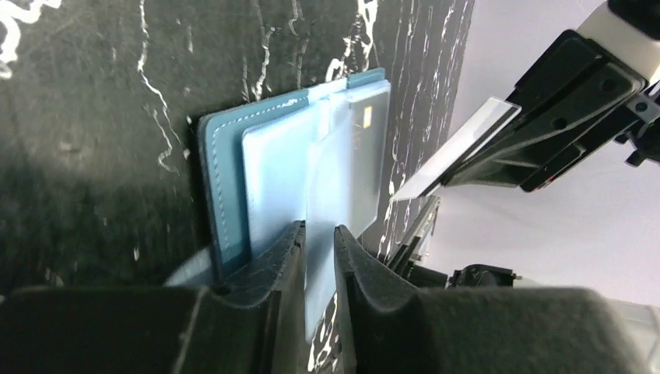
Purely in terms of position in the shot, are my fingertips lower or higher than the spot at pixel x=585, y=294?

Higher.

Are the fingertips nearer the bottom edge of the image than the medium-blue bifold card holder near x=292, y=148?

Yes.

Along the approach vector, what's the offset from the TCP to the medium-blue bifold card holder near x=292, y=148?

~1.0 centimetres.

